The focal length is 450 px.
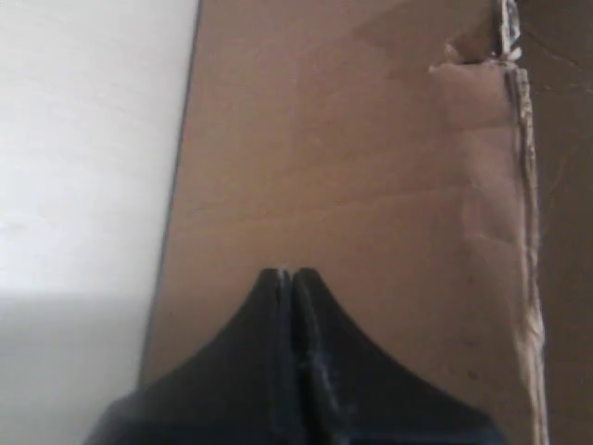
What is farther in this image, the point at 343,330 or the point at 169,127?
the point at 169,127

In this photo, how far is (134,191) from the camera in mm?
253

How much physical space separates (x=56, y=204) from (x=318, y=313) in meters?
0.182

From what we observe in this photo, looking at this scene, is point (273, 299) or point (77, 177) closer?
point (273, 299)

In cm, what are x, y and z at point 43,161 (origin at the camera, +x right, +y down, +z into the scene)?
(-12.3, -2.0, 22.5)

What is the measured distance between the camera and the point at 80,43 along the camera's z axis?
247 millimetres

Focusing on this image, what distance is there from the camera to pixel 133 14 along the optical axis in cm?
27.1

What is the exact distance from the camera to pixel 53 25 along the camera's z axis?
0.239 meters

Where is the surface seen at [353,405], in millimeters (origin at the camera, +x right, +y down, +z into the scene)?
(8, 26, 59)

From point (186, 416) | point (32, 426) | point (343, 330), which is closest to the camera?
point (186, 416)

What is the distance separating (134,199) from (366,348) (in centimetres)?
20.2

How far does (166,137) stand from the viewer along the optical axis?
0.271m

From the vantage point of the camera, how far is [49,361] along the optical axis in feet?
0.707

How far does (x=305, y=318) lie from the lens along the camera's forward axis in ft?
0.299

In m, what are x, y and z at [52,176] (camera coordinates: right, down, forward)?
(-0.119, -0.012, 0.226)

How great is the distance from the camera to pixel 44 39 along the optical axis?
0.769 ft

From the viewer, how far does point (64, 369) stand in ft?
0.719

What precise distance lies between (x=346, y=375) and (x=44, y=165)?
8.18 inches

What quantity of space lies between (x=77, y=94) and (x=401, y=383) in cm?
23.2

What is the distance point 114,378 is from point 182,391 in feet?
0.659

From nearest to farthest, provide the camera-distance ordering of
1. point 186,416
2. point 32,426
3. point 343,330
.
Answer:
point 186,416
point 343,330
point 32,426

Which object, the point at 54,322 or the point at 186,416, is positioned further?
the point at 54,322

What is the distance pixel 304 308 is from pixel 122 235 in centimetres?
17.7
